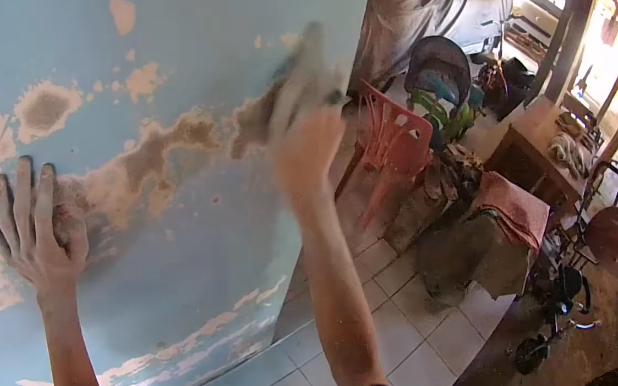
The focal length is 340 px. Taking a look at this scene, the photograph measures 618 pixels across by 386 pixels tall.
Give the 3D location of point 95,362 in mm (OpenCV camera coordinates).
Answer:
(-403, 348, 510)

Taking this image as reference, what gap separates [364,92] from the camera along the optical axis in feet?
4.931

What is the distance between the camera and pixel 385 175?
71.29 inches

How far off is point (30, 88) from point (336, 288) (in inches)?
13.37

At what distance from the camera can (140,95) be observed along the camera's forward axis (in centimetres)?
25.0

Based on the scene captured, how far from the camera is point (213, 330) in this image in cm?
78.3

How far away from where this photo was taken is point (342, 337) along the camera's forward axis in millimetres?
361

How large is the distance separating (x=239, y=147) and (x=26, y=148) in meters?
0.239

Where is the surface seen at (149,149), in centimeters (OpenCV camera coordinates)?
(-15.2, -4.2, 29.7)

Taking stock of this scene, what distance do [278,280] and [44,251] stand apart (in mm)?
644

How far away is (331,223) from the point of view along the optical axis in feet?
1.164

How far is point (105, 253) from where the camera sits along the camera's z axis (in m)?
0.336

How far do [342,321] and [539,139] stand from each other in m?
2.300

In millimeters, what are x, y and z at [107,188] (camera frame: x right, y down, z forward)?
(-195, -3, 288)

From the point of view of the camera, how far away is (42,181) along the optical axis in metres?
0.217

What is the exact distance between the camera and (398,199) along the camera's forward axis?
1.782 m
